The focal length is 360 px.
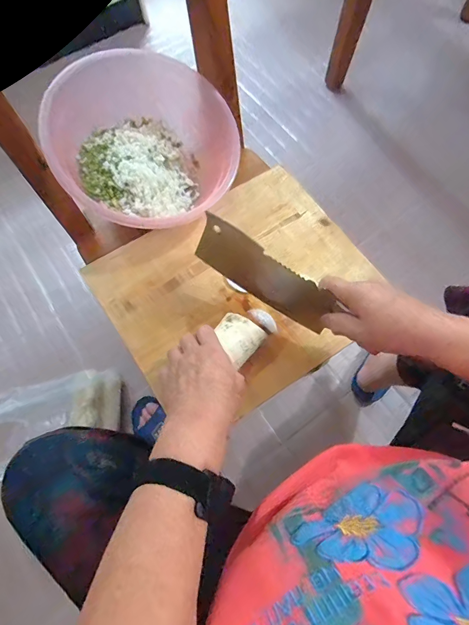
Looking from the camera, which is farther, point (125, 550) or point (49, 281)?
point (49, 281)

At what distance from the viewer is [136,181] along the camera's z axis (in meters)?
0.522

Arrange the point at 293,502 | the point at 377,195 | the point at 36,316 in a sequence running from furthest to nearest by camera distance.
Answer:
1. the point at 377,195
2. the point at 36,316
3. the point at 293,502

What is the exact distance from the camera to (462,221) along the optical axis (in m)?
1.168

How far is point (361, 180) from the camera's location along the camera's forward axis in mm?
1144

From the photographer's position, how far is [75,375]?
0.832 m

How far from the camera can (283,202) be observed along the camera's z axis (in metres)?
0.575

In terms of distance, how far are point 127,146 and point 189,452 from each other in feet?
1.487

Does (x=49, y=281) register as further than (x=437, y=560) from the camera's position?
Yes

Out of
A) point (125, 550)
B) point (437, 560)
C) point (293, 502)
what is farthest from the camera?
point (293, 502)

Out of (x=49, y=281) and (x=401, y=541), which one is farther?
(x=49, y=281)

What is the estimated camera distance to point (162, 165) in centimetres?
56.6

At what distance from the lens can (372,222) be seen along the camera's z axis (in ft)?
3.702

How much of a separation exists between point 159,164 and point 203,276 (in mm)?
195

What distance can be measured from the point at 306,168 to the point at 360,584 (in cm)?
116.7

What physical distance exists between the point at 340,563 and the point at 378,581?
0.090ft

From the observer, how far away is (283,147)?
3.931ft

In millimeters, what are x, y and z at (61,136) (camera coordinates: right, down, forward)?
(-241, -245, 505)

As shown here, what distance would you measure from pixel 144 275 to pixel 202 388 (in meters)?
0.237

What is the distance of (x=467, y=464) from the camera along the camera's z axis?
0.918ft

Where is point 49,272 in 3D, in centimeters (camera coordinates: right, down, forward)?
(-52.1, -11.3, 101.9)

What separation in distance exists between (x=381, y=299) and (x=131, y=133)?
17.71 inches

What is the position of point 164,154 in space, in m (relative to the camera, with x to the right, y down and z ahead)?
(-0.112, -0.251, 0.576)
